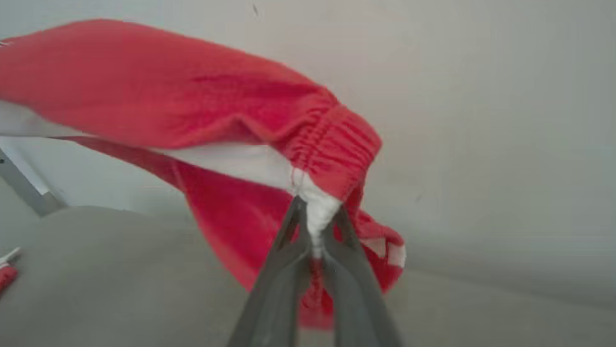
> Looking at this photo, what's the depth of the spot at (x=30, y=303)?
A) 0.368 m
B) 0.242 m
A
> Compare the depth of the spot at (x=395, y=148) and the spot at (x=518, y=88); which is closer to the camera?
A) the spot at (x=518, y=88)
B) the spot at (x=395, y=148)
A
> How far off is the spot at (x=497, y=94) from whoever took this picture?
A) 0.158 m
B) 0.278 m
B
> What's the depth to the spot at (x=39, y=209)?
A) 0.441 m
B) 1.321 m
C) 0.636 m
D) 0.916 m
D
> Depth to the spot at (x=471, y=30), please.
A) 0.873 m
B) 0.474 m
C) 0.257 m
C
